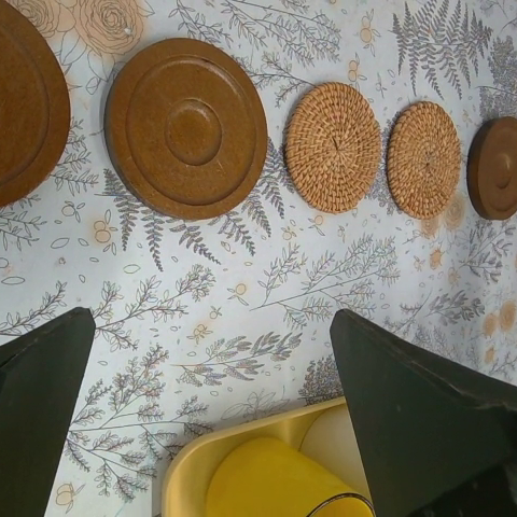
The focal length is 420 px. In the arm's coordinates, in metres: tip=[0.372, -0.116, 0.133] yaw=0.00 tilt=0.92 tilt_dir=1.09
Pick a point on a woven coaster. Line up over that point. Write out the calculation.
Woven coaster: at (334, 135)
Spot straight below the gripper: (108, 279)
Error right in the picture ≈ 0.174 m
Error up in the picture ≈ 0.102 m
Picture right, in the arm's axes = (cos(yaw), sin(yaw)) = (cos(0.00), sin(0.00)) = (1.000, 0.000)
Picture up, in the arm's axes = (-sin(yaw), cos(yaw)) = (0.000, 1.000)
Move = error right × picture right + error up × picture up = 0.174 × (1.000, 0.000) + 0.102 × (0.000, 1.000) = (0.174, 0.102) m
Goal = tip + move = (0.372, -0.116) + (0.174, 0.102) = (0.546, -0.014) m
Length of the move = √(0.174² + 0.102²) = 0.202 m
Lined up before moving (within 0.02 m)? 0.202 ≥ 0.02, so no
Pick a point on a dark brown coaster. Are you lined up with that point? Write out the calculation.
Dark brown coaster: at (500, 161)
Spot straight below the gripper: (108, 279)
Error right in the picture ≈ 0.416 m
Error up in the picture ≈ 0.102 m
Picture right, in the arm's axes = (cos(yaw), sin(yaw)) = (cos(0.00), sin(0.00)) = (1.000, 0.000)
Picture up, in the arm's axes = (-sin(yaw), cos(yaw)) = (0.000, 1.000)
Move = error right × picture right + error up × picture up = 0.416 × (1.000, 0.000) + 0.102 × (0.000, 1.000) = (0.416, 0.102) m
Goal = tip + move = (0.372, -0.116) + (0.416, 0.102) = (0.788, -0.014) m
Length of the move = √(0.416² + 0.102²) = 0.428 m
Lined up (within 0.02 m)? 0.428 ≥ 0.02, so no
